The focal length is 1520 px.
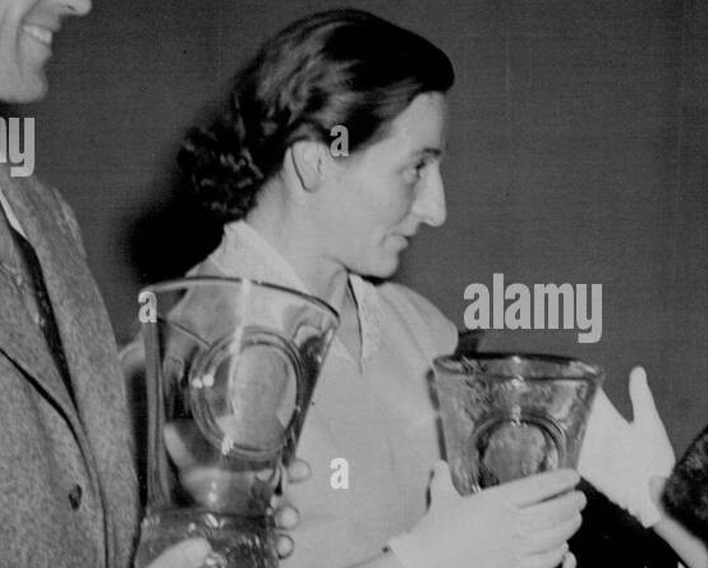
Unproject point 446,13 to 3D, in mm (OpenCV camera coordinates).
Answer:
(113, -324, 1848)

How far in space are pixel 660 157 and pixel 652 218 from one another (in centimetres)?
8

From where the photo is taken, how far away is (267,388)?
1.40 meters

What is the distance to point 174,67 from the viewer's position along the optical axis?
73.0 inches

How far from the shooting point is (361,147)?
167cm

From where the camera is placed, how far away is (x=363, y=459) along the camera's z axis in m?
1.63

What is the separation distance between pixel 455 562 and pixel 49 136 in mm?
707

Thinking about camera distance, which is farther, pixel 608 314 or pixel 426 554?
pixel 608 314

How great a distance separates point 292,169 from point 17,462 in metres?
0.45

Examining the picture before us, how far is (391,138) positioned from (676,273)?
42 cm

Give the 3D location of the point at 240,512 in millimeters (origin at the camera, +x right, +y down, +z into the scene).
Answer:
(-103, 210, 1409)

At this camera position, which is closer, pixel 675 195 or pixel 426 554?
pixel 426 554

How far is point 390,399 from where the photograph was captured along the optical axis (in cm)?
166

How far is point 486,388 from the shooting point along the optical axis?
1.52 meters

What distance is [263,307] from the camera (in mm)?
1401

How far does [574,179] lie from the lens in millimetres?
1881

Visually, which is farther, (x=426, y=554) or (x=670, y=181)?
(x=670, y=181)

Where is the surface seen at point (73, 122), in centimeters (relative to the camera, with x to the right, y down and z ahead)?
(-32, -19, 184)

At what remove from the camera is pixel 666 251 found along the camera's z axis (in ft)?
6.10

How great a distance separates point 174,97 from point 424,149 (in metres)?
0.33

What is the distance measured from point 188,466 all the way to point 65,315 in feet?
0.68
